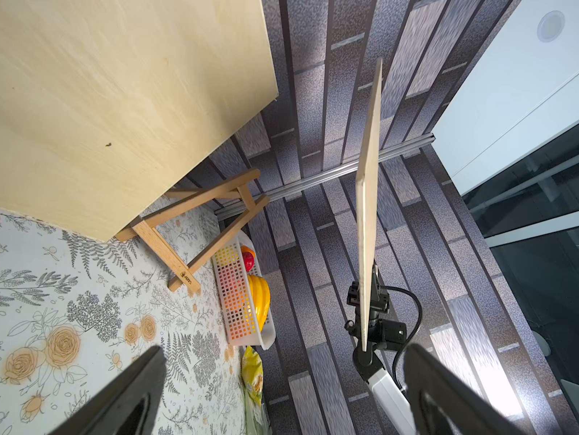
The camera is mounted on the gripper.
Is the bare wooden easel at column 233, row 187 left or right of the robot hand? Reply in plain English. Going by the photo, left.
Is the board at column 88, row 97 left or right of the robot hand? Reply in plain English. Going by the photo, left.
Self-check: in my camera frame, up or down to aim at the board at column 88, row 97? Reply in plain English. Nudge it up.
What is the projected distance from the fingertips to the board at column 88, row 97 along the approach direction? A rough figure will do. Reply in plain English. 15 centimeters more.
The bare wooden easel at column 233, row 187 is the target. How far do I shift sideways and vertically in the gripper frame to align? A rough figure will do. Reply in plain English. Shift 10 centimeters left and 8 centimeters down.
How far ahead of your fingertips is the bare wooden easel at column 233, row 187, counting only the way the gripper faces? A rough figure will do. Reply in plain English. Approximately 39 centimeters.
